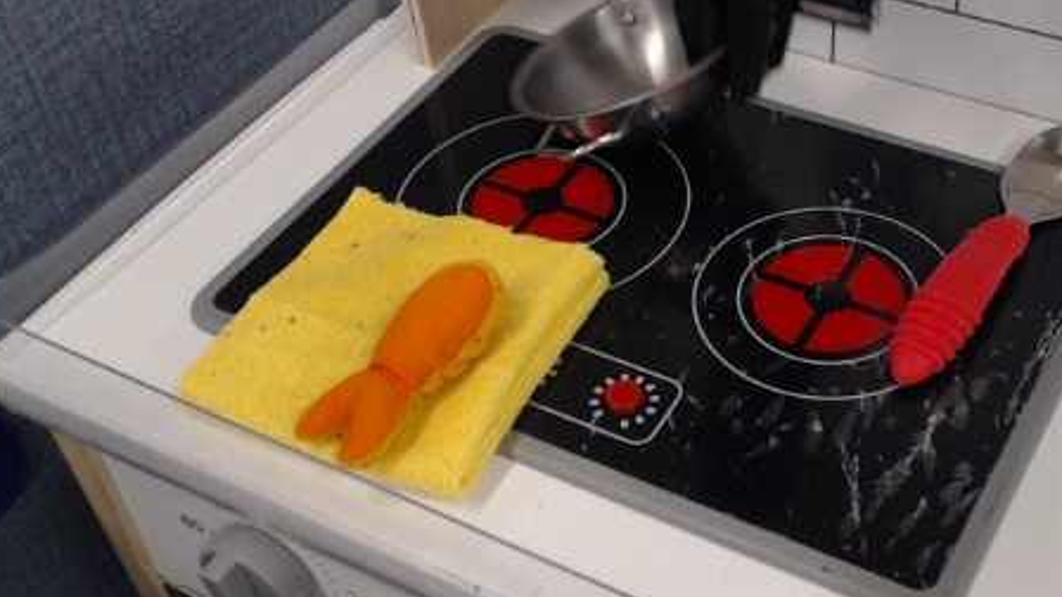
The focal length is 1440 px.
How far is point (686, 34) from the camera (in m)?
0.50
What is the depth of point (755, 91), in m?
0.51
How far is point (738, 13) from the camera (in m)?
0.49
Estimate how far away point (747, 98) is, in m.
0.51
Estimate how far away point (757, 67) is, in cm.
50.0
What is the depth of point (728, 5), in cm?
51.2
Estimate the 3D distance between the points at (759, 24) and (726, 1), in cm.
2.8
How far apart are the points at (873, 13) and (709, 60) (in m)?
0.06
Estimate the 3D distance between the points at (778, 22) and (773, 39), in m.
0.006
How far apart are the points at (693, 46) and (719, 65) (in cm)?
1.7
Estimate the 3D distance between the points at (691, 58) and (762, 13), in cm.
3.9
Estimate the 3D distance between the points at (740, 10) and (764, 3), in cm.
1.0
